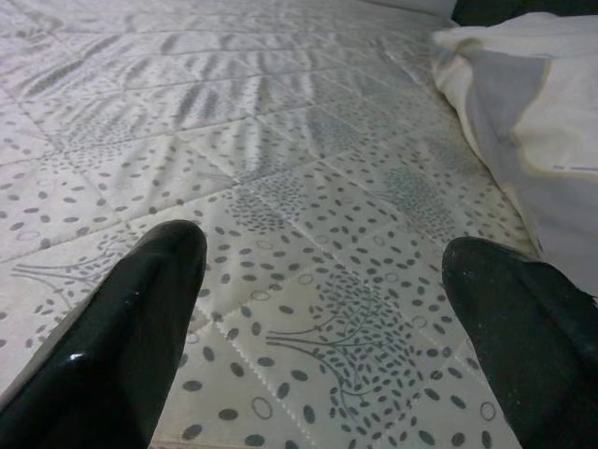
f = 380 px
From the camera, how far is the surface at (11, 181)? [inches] ~10.8 in
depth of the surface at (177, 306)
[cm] ~8.1 cm
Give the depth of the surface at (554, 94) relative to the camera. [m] ~0.376 m
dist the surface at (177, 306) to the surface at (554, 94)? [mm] ~430 mm
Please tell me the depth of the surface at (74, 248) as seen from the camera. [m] ~0.239 m
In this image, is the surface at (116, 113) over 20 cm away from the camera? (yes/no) Yes
